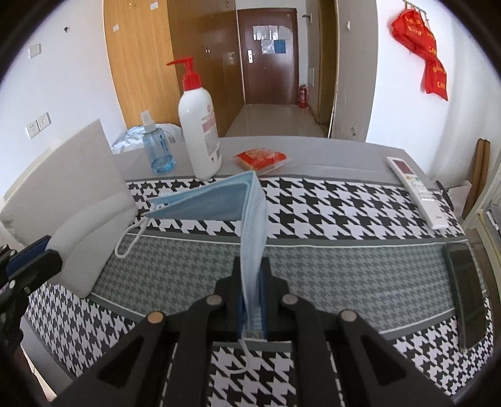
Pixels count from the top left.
camera frame is x forward, y left, z up. where is the blue face mask, in inches? (5.0, 0.7, 0.2)
Camera-frame coordinates of the red snack packet (x forward, y left, z up), in inches? (12.1, -0.6, 3.7)
